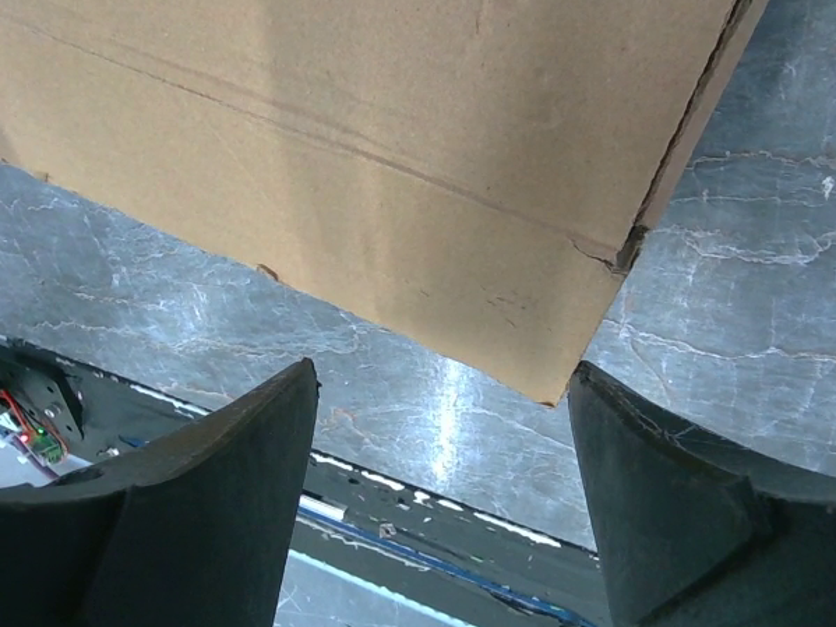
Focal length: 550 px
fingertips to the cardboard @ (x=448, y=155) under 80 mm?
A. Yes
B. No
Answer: A.
